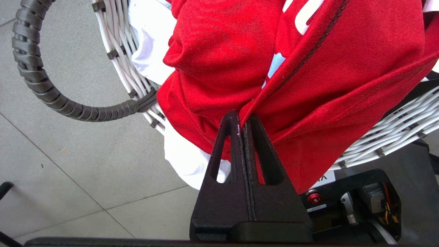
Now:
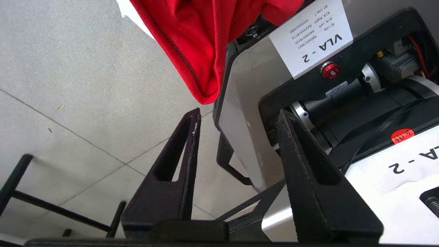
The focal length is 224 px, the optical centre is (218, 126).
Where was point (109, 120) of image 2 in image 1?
[104, 169]
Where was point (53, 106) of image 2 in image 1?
[54, 147]
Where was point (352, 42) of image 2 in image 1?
[334, 181]
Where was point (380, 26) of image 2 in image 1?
[357, 175]
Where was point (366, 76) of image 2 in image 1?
[342, 198]
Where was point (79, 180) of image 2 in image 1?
[50, 215]
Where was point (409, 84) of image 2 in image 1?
[372, 230]
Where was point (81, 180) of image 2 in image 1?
[52, 216]
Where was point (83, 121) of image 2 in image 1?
[78, 164]
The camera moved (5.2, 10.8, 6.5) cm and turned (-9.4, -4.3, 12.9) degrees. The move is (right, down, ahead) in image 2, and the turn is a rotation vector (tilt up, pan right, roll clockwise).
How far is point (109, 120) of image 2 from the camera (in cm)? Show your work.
Same point in image 1: (104, 169)
Lens distortion: small
With the camera's turn undone = (104, 169) rotated by (9.4, 4.3, -12.9) degrees = (135, 152)
Shift in y = 152 - 120 = 32 px
Pixels from centre = 152 - 126 = 26 px
Depth = (focal length * move down - pixels from centre * move ahead) / shift = (224 * 10.8 - 26 * 6.5) / 32 = (2419.2 - 169) / 32 = 2250.2 / 32 = 70.3 cm
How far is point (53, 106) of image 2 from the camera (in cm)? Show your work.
Same point in image 1: (54, 147)
Lens distortion: small
With the camera's turn undone = (54, 147) rotated by (9.4, 4.3, -12.9) degrees = (85, 142)
Shift in y = 142 - 106 = 36 px
Pixels from centre = 142 - 126 = 16 px
Depth = (focal length * move down - pixels from centre * move ahead) / shift = (224 * 10.8 - 16 * 6.5) / 36 = (2419.2 - 104) / 36 = 2315.2 / 36 = 64.3 cm
